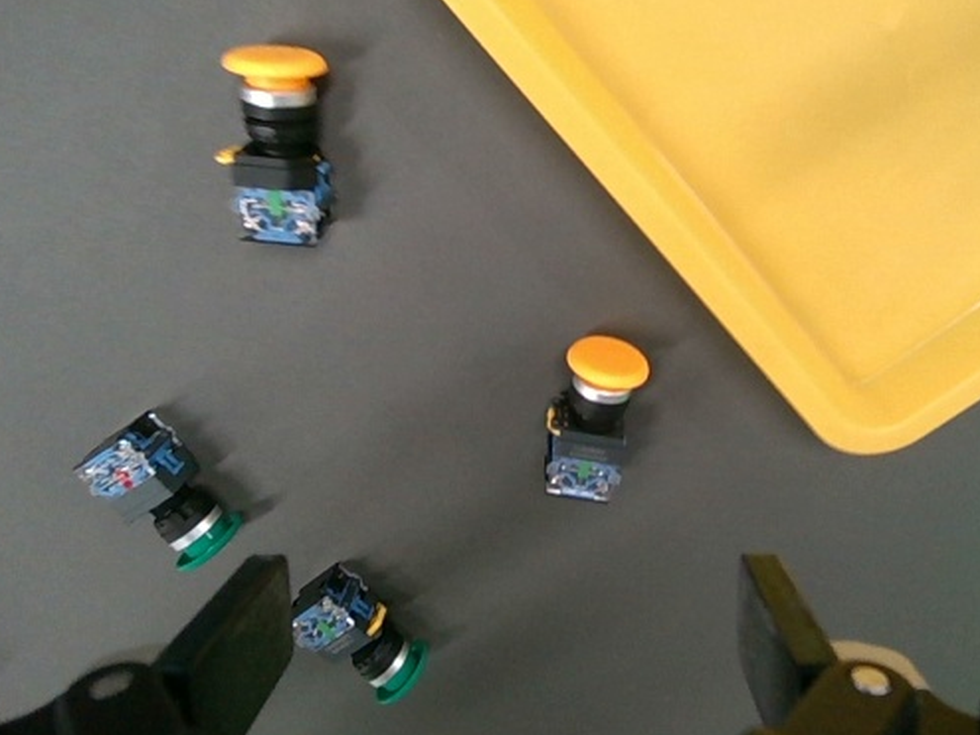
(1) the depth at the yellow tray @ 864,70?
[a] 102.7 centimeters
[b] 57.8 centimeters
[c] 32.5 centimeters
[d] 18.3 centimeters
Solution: [c] 32.5 centimeters
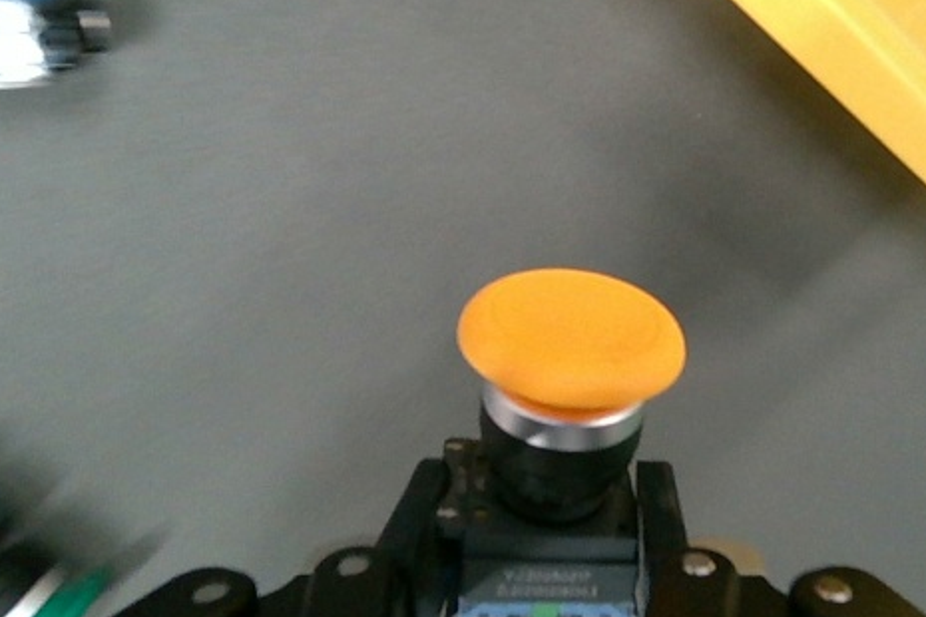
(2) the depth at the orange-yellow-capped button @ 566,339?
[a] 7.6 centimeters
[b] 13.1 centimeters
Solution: [b] 13.1 centimeters
